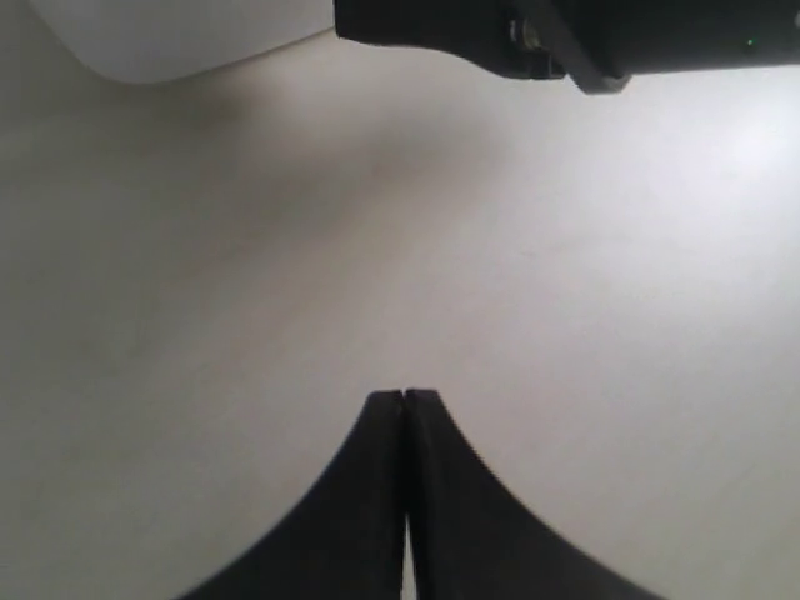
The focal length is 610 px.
The arm's lateral step to align the jaws with the white container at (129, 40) is 3.5 inches to the left.
Along the gripper's pointing direction, the white container lies ahead of the fingertips by 4.5 inches.
